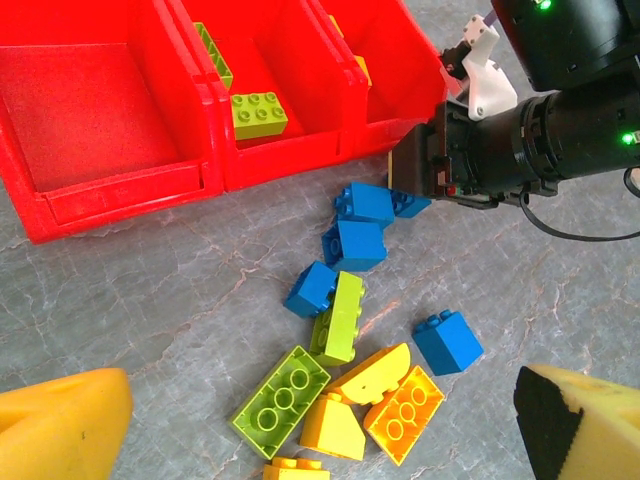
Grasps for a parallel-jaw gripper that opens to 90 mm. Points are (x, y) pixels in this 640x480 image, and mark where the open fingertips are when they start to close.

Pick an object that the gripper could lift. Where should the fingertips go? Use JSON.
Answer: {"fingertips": [[403, 306], [474, 379]]}

